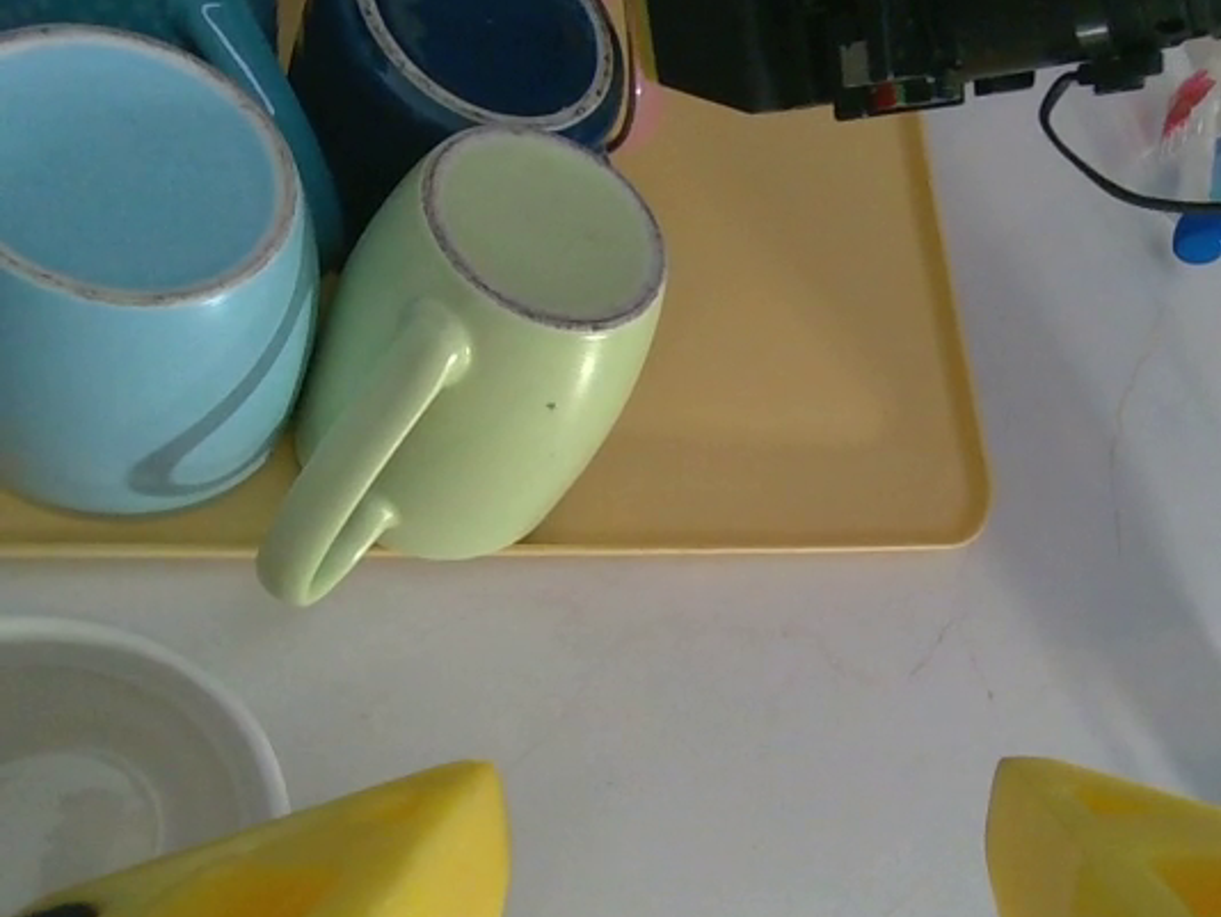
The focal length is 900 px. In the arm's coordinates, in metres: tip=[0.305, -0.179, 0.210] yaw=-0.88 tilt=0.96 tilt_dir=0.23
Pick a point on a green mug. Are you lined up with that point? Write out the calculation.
Green mug: at (492, 337)
Spot straight below the gripper: (372, 816)
Error right in the image ~ -0.010 m (measured in the arm's xy plane; from this camera angle, the point appears right of the landing spot)
Error up in the image ~ 0.093 m
Image right, in the arm's axes = (cos(yaw), sin(yaw)) = (cos(-0.88), sin(-0.88)) = (0.637, -0.771)
Image up, in the arm's axes = (-sin(yaw), cos(yaw)) = (0.771, 0.637)
Move = error right * image right + error up * image up = -0.010 * (0.637, -0.771) + 0.093 * (0.771, 0.637) = (0.065, 0.067) m
Goal = tip + move = (0.305, -0.179) + (0.065, 0.067) = (0.370, -0.112) m
Length of the move = sqrt(0.065**2 + 0.067**2) = 0.093 m
Lined up (within 0.02 m)? 0.093 >= 0.02, so no
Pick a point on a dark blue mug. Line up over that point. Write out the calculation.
Dark blue mug: at (472, 35)
Spot straight below the gripper: (372, 816)
Error right in the image ~ -0.018 m (measured in the arm's xy plane; from this camera angle, the point appears right of the landing spot)
Error up in the image ~ 0.191 m
Image right, in the arm's axes = (cos(yaw), sin(yaw)) = (cos(-0.88), sin(-0.88)) = (0.637, -0.771)
Image up, in the arm's axes = (-sin(yaw), cos(yaw)) = (0.771, 0.637)
Move = error right * image right + error up * image up = -0.018 * (0.637, -0.771) + 0.191 * (0.771, 0.637) = (0.136, 0.136) m
Goal = tip + move = (0.305, -0.179) + (0.136, 0.136) = (0.441, -0.043) m
Length of the move = sqrt(0.136**2 + 0.136**2) = 0.192 m
Lined up already (within 0.02 m)? 0.192 >= 0.02, so no
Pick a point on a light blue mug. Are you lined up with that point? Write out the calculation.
Light blue mug: at (140, 245)
Spot straight below the gripper: (372, 816)
Error right in the image ~ -0.073 m
Error up in the image ~ 0.095 m
Image right, in the arm's axes = (cos(yaw), sin(yaw)) = (cos(-0.88), sin(-0.88)) = (0.637, -0.771)
Image up, in the arm's axes = (-sin(yaw), cos(yaw)) = (0.771, 0.637)
Move = error right * image right + error up * image up = -0.073 * (0.637, -0.771) + 0.095 * (0.771, 0.637) = (0.027, 0.117) m
Goal = tip + move = (0.305, -0.179) + (0.027, 0.117) = (0.332, -0.062) m
Length of the move = sqrt(0.027**2 + 0.117**2) = 0.120 m
Lined up (within 0.02 m)? 0.120 >= 0.02, so no
